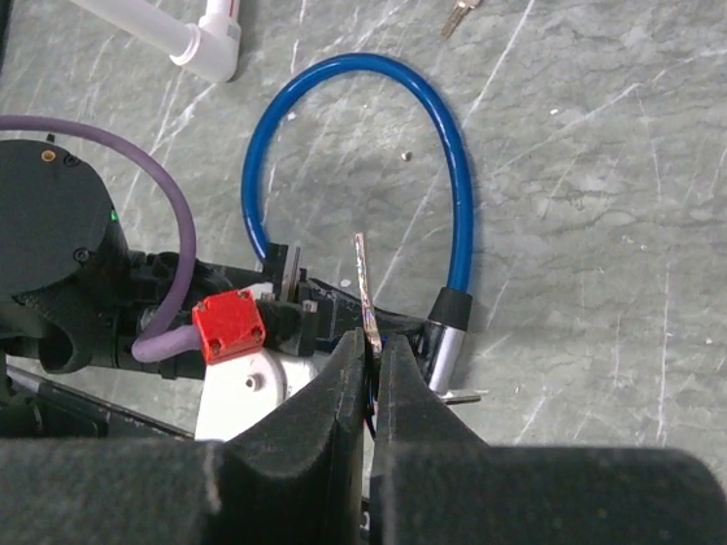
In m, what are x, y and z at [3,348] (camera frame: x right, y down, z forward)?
(-0.153, 0.032, 0.248)

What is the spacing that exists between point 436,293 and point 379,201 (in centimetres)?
7.8

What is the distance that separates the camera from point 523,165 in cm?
33.0

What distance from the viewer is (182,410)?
459 millimetres

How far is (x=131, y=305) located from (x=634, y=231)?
9.84 inches

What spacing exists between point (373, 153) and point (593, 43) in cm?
15.4

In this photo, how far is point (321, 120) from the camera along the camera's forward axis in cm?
42.0

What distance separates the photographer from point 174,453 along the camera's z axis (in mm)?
34

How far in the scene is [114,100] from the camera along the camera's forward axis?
56.7 centimetres

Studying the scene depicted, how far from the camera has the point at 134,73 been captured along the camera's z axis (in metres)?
0.56

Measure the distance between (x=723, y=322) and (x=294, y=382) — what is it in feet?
0.70

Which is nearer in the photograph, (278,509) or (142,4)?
(278,509)

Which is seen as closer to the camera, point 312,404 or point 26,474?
point 26,474

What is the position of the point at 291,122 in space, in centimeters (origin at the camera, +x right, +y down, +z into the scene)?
(-5.5, -11.5, 43.5)

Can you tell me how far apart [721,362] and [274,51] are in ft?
1.26

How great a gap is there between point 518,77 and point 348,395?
0.29 m

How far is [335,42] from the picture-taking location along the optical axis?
42.3cm

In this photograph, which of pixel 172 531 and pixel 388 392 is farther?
pixel 388 392

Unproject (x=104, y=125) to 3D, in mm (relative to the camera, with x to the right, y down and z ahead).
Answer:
(-255, -146, 571)

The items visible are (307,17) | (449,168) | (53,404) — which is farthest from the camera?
(53,404)

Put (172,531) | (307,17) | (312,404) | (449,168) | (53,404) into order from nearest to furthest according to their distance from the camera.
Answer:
(172,531)
(312,404)
(449,168)
(307,17)
(53,404)

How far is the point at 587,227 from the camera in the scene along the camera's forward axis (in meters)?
0.30

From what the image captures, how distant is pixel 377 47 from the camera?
15.78 inches
